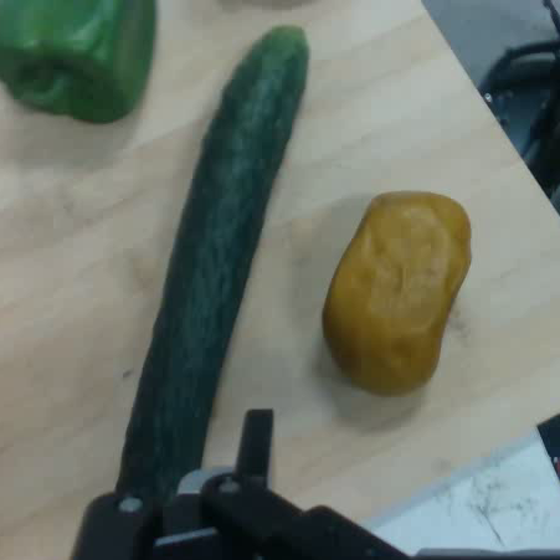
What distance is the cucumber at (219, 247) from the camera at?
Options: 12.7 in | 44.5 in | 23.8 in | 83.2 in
12.7 in
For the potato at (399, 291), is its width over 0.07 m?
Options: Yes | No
No
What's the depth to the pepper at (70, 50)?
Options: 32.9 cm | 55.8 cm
32.9 cm
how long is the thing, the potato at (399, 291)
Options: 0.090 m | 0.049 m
0.090 m
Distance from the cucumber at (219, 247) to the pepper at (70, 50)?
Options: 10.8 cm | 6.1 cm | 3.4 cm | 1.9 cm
10.8 cm
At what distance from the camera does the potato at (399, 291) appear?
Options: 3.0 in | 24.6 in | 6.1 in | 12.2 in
12.2 in
